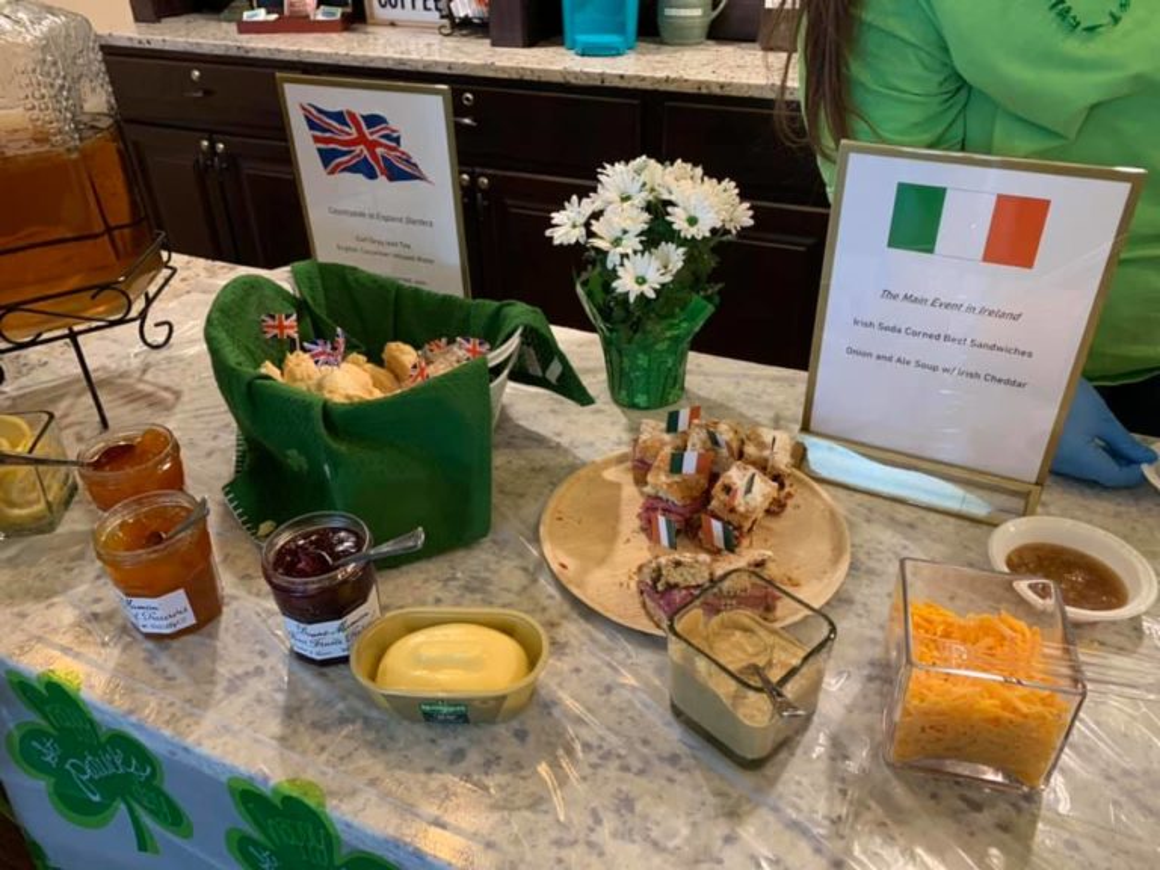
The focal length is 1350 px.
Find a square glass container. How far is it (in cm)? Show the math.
Location: (981, 674)
Opposite edges: (947, 565), (1014, 789)
Span in the image = √((1014 - 947)² + (789 - 565)²) = 234 px
Physical span ≈ 13.6 cm
Depth = focal length · physical span / span in the image = 1350 · 13.6 / 234 = 78.5 cm
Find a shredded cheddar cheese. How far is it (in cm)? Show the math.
Location: (977, 700)
Opposite edges: (911, 609), (1047, 772)
Span in the image = √((1047 - 911)² + (772 - 609)²) = 212 px
Physical span ≈ 12.3 cm
Depth = focal length · physical span / span in the image = 1350 · 12.3 / 212 = 78.3 cm
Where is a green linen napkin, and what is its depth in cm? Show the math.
Location: (372, 435)
Opposite edges: (218, 384), (589, 402)
Span in the image = √((589 - 218)² + (402 - 384)²) = 371 px
Physical span ≈ 26.4 cm
Depth = focal length · physical span / span in the image = 1350 · 26.4 / 371 = 96.1 cm
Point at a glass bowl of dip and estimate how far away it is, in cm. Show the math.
Location: (746, 665)
Opposite edges: (737, 763), (755, 573)
Span in the image = √((755 - 737)² + (763 - 573)²) = 191 px
Physical span ≈ 11.6 cm
Depth = focal length · physical span / span in the image = 1350 · 11.6 / 191 = 82.0 cm
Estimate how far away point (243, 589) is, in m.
0.950
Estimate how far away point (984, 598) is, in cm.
84.6
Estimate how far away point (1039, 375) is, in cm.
95.7
